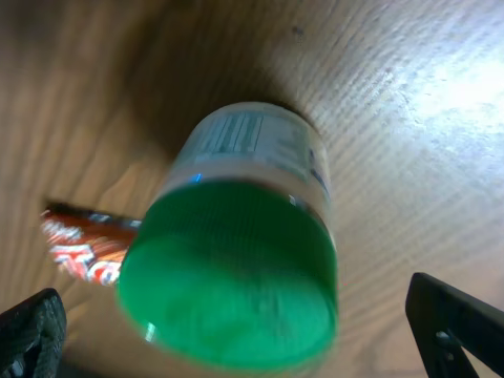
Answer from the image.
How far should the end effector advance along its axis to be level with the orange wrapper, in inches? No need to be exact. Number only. 4
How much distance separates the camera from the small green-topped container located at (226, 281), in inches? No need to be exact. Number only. 4
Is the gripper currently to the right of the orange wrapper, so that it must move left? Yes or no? Yes.
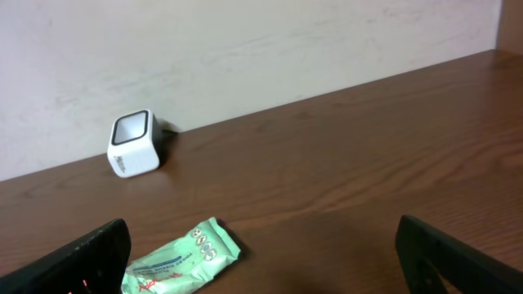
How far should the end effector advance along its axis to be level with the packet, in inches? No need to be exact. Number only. 5
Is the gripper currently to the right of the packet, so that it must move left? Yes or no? Yes.
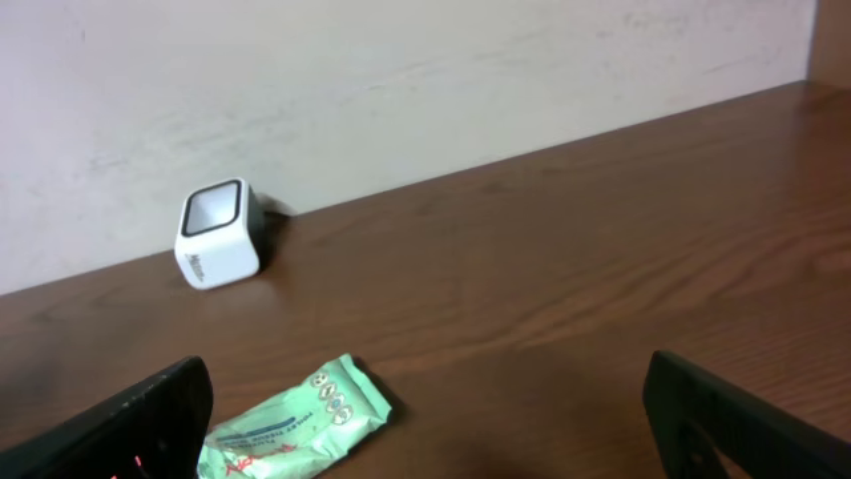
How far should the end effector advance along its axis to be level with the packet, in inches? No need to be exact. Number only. 5
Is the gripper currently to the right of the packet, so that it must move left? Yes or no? Yes.
